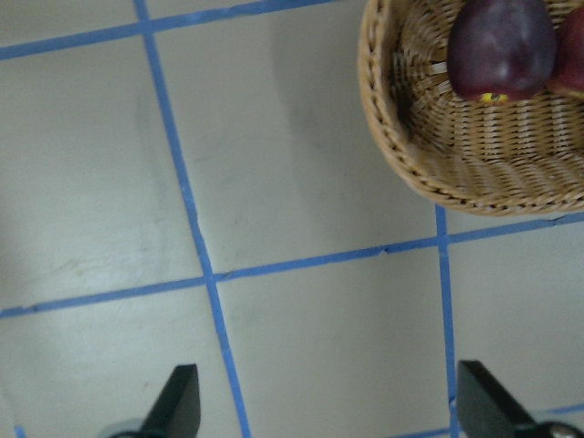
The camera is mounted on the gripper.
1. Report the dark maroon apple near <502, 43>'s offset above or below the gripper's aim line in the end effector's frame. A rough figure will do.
0.17 m up
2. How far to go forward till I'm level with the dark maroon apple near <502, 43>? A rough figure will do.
0.18 m
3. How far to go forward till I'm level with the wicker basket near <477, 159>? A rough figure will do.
0.24 m
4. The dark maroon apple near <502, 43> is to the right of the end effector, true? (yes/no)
yes
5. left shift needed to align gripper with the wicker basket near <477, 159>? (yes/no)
no
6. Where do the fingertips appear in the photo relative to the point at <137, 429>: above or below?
above
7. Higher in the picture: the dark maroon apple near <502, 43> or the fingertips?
the dark maroon apple near <502, 43>
